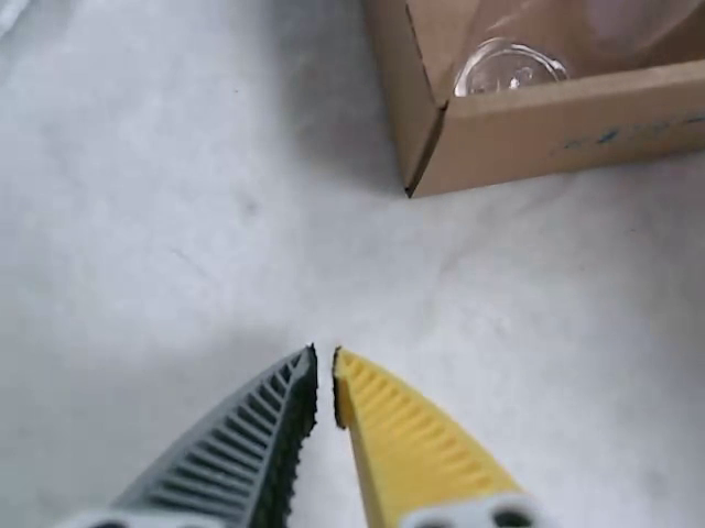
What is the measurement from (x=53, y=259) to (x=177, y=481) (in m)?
0.095

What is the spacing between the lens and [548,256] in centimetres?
15.6

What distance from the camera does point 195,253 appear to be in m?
0.150

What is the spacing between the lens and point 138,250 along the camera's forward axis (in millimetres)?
149

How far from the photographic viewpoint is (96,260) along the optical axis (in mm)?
148

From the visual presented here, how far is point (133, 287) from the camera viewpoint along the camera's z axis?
0.482 feet

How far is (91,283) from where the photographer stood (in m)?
0.146

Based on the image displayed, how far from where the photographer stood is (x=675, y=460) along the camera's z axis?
0.481ft

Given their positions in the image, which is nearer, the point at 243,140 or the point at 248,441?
the point at 248,441

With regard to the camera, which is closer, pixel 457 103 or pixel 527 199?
pixel 457 103

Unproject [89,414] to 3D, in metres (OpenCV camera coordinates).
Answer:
(-0.074, 0.041, 0.140)

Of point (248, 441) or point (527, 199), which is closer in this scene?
point (248, 441)

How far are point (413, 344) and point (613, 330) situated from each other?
62 millimetres

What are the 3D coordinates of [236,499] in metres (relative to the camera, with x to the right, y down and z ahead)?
(-0.019, 0.038, 0.081)

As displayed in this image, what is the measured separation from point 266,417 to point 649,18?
178 mm

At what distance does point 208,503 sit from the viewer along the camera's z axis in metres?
0.080

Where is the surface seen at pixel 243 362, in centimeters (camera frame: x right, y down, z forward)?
(-3.2, 2.8, 14.5)

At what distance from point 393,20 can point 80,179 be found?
10.3 centimetres

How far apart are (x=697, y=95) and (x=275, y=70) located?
11.7 cm

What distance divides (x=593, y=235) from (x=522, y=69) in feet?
0.192

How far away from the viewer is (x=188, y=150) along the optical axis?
6.12 inches
